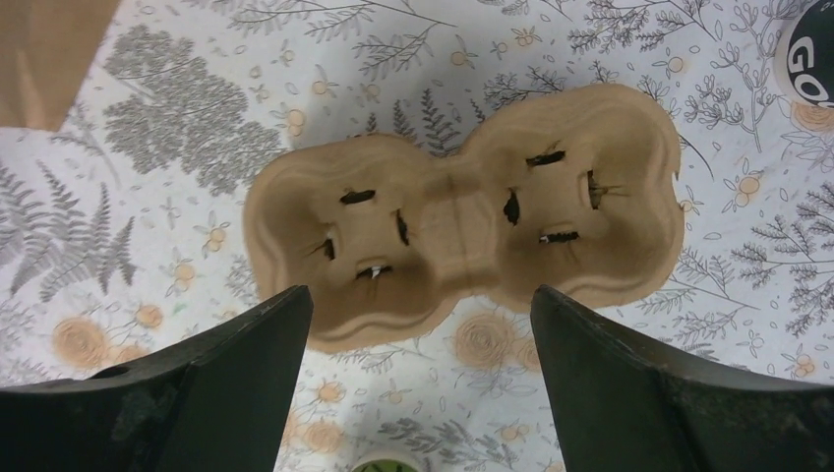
Which way, and how far, should the hand shift sideways to be centered on the brown paper bag at (53,29)? Measure in meters.
0.227 left

Left or right: where is the brown pulp cup carrier at (557,174) relative to the jaws?
right

By how much should the gripper move forward to bring its tips level with the brown paper bag at (53,29)? Measure in meters. Leave out the unit.
0.185

Approach-axis distance from fingertips to the brown pulp cup carrier at (557,174), please. Measure in meters. Leave out the unit.
0.098

